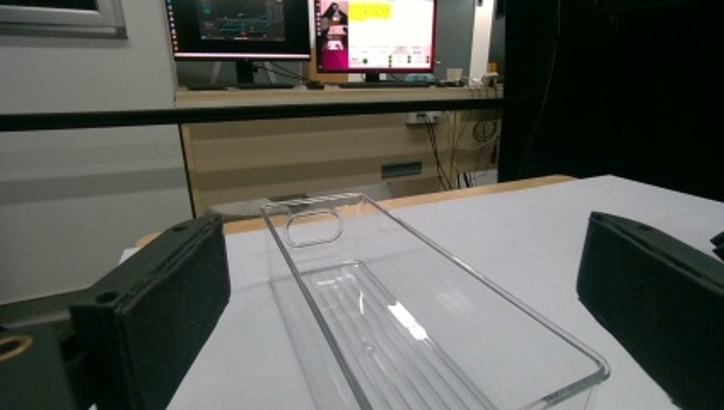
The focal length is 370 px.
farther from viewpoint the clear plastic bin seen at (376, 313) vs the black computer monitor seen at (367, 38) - The black computer monitor.
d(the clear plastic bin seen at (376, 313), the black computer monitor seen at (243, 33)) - 1678 mm.
